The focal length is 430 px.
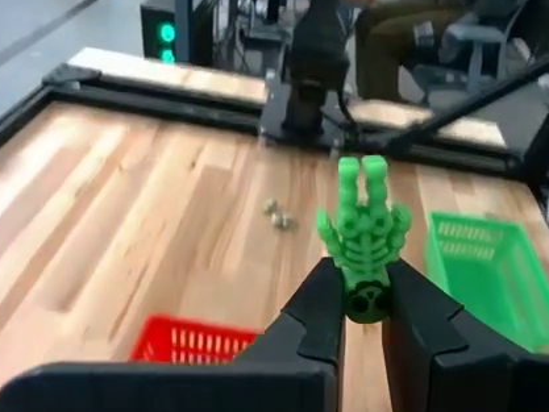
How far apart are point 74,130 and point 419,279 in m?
0.606

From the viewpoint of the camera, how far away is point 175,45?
5.811ft

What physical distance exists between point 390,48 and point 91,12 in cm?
224.6

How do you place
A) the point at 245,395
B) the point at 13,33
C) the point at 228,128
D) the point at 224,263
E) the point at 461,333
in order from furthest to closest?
the point at 13,33
the point at 228,128
the point at 224,263
the point at 461,333
the point at 245,395

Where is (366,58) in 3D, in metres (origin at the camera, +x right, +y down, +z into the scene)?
(0.438, -0.697, 1.977)

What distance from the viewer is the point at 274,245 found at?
0.481 m

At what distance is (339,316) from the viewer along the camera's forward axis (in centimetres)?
7.2

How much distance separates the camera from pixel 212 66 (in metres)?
2.204

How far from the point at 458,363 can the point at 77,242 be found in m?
0.461

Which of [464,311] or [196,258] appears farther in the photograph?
[196,258]

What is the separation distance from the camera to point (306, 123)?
61.3 centimetres

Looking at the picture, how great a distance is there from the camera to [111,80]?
679 mm

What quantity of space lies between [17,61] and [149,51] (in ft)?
3.024

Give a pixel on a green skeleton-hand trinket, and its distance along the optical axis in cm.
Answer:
[364,233], 9.2 cm

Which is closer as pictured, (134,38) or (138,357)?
(138,357)

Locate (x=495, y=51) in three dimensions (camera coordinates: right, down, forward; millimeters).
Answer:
(925, -646, 1688)

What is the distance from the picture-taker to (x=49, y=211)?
48.8cm

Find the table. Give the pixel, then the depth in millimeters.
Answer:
(94, 216), 489 millimeters

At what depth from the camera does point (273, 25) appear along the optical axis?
2461mm
